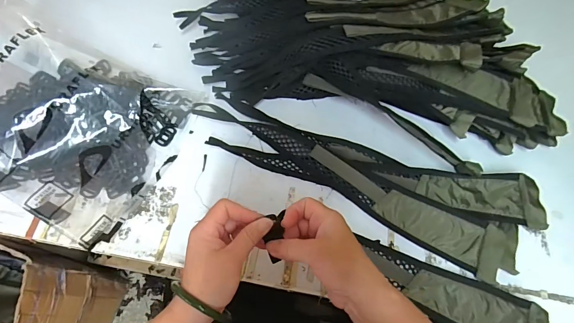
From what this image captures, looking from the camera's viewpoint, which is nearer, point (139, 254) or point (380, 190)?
point (139, 254)

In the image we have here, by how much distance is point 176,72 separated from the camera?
1.904 ft

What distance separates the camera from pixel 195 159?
521mm

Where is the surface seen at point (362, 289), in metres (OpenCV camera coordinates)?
(0.067, 0.116, 0.304)

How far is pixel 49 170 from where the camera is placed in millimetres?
498

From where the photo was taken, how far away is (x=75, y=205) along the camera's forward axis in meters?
0.479

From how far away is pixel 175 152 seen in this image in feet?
1.713

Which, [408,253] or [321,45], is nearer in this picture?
[408,253]

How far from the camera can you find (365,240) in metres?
0.482

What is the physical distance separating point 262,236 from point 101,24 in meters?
0.535

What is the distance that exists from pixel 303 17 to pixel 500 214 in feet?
1.392

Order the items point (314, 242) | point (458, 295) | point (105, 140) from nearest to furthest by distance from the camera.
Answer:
point (314, 242), point (458, 295), point (105, 140)

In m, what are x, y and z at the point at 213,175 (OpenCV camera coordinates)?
(-0.114, 0.023, 0.512)

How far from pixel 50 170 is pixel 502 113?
67.7cm

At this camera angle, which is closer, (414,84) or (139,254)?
(139,254)

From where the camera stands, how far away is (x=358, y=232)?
48.8 cm

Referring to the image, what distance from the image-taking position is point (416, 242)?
486mm

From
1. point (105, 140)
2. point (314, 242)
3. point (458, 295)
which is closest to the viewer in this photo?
point (314, 242)

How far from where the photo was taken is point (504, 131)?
53.7 cm

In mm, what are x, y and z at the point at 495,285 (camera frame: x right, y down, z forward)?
(276, 165, 458)

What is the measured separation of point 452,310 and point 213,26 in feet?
1.949

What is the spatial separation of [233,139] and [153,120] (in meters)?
0.135

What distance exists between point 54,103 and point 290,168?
345mm
